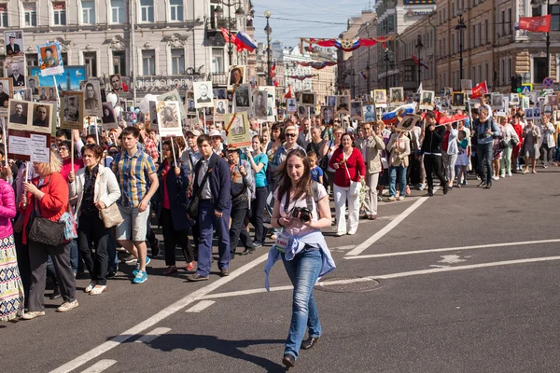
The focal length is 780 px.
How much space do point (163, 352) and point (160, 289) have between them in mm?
2659

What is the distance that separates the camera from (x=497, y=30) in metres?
67.1

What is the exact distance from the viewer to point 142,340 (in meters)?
6.98

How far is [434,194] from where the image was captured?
19031mm

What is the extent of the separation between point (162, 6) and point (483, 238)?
44.9 meters

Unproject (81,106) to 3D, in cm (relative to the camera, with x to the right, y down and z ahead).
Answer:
(-263, -106, 1038)

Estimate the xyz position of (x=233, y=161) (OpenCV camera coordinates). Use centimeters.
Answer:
(-66, -36, 1126)

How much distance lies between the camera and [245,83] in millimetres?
18156

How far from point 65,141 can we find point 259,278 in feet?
10.3

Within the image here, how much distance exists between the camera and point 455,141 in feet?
65.2

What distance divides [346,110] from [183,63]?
34861 millimetres

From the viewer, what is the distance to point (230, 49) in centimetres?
3997

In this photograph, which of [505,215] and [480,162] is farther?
[480,162]

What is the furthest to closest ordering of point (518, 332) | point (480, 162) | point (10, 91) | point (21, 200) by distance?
point (480, 162) > point (10, 91) > point (21, 200) > point (518, 332)

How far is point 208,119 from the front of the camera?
2447 centimetres

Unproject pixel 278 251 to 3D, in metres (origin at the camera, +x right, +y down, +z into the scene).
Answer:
(-0.01, 0.55, 6.62)

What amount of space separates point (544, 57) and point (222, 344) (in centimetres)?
5945

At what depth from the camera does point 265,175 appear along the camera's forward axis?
12.7m

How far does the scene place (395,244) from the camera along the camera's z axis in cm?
1186

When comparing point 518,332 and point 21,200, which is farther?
point 21,200

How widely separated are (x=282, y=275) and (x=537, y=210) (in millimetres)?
7567

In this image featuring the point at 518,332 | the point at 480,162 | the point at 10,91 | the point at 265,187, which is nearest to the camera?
the point at 518,332

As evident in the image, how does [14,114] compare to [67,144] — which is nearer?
[14,114]
